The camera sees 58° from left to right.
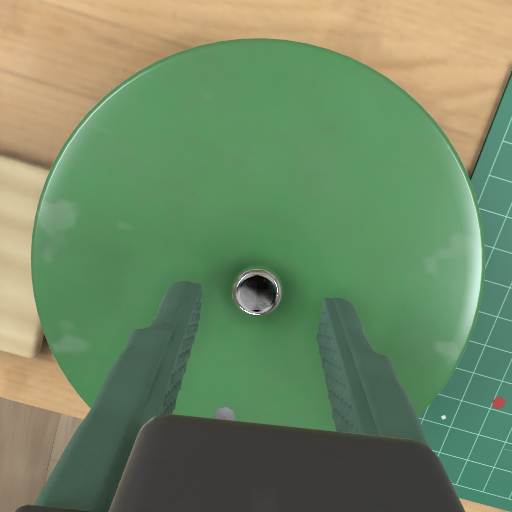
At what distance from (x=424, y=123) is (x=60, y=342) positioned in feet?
0.60

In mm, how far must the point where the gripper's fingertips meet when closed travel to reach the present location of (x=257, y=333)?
42

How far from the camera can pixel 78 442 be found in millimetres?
86

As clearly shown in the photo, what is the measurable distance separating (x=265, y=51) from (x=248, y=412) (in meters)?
0.16

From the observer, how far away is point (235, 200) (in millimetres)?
194

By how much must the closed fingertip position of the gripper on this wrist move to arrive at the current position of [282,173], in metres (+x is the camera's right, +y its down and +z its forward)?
(0.009, -0.054, 0.025)

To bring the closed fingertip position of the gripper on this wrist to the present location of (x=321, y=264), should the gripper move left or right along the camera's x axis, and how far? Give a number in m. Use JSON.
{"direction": "right", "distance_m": 0.027}

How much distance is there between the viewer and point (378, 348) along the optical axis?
0.21 metres

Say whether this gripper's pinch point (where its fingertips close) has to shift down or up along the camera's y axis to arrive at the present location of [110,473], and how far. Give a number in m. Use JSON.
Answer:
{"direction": "down", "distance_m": 0.017}

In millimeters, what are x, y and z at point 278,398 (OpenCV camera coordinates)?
(10, 65, 214)

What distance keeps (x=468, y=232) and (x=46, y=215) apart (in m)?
0.18

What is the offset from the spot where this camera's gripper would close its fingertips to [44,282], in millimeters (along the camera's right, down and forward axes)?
(-94, -8, 36)

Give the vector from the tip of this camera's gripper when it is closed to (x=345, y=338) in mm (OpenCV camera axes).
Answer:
(25, 4, -30)

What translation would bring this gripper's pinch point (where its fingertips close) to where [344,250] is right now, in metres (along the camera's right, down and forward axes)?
(0.036, -0.022, 0.031)

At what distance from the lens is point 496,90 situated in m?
0.27

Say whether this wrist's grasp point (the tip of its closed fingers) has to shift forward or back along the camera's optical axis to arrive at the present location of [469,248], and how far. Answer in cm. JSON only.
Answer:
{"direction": "forward", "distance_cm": 3.2}

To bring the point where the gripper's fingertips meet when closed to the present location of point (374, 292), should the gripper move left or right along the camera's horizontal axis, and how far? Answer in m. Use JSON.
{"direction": "right", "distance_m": 0.050}

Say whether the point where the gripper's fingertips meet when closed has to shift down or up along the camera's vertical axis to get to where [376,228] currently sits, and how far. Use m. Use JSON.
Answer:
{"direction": "up", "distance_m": 0.031}

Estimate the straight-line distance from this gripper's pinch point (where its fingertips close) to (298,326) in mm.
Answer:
43

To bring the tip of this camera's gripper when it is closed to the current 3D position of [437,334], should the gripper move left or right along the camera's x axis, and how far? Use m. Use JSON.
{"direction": "right", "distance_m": 0.079}
